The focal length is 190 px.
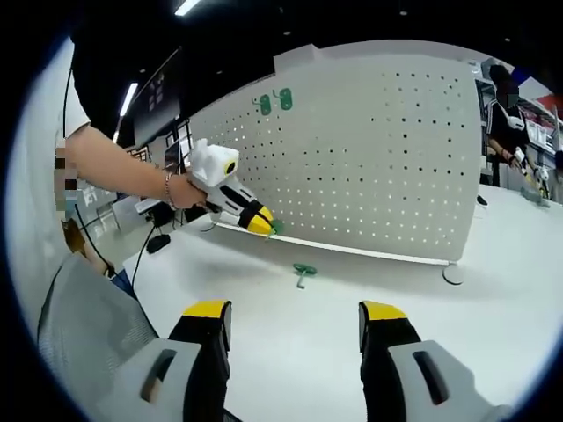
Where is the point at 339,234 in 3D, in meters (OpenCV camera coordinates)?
(0.096, 0.037, 0.371)

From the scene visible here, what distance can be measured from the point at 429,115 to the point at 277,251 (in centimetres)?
40.5

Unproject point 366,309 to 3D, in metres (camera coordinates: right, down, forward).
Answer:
(0.044, 0.055, 0.094)

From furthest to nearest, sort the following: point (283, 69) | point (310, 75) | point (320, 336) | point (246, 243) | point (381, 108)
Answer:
1. point (283, 69)
2. point (246, 243)
3. point (310, 75)
4. point (381, 108)
5. point (320, 336)

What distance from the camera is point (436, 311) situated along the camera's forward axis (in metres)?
0.187

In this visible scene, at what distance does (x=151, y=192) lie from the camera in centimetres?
27.1

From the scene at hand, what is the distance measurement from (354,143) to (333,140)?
37 mm

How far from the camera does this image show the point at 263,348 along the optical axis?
198 millimetres

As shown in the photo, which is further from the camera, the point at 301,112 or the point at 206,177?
the point at 301,112

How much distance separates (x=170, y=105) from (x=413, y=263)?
96.0 cm

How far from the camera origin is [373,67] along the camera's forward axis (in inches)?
8.04

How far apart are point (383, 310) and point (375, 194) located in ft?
0.816

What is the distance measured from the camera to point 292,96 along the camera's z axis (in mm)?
298

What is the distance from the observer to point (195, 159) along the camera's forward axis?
25.1cm

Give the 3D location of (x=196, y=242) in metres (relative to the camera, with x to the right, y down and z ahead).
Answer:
(-0.288, 0.079, 0.507)

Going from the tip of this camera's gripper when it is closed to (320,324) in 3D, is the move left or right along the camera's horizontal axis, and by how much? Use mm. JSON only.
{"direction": "right", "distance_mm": 29}

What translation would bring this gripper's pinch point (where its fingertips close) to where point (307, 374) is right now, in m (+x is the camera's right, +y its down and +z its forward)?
(0.007, 0.129, 0.029)

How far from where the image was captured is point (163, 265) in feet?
1.309

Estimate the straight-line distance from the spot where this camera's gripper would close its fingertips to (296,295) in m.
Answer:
0.175

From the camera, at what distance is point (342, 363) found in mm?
164

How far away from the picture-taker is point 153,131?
655 mm

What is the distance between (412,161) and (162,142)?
531.4 centimetres

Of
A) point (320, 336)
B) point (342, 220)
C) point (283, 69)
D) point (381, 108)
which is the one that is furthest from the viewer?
point (283, 69)

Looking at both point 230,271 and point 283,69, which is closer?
point 230,271

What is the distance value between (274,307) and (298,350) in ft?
0.289

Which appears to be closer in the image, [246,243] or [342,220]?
[342,220]

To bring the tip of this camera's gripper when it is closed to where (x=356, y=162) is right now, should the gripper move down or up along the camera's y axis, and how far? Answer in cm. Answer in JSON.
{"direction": "up", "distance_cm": 14.7}
